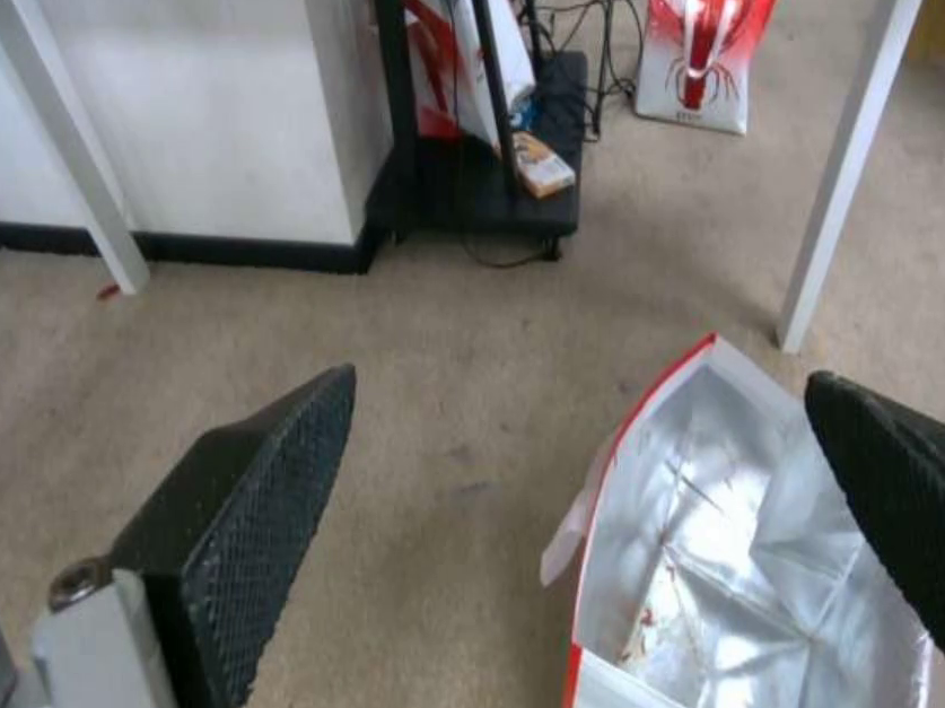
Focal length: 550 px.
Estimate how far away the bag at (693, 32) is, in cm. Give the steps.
Real size ≈ 26.0 cm
Edges: (647, 24), (756, 44)
Apparent size = sqrt((756 - 647)^2 + (44 - 24)^2) = 111 px
Depth = focal length * real size / apparent size = 550 * 26.0 / 111 = 128.8 cm
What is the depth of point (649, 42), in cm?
136.5
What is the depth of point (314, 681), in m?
0.62
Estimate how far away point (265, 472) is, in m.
0.08
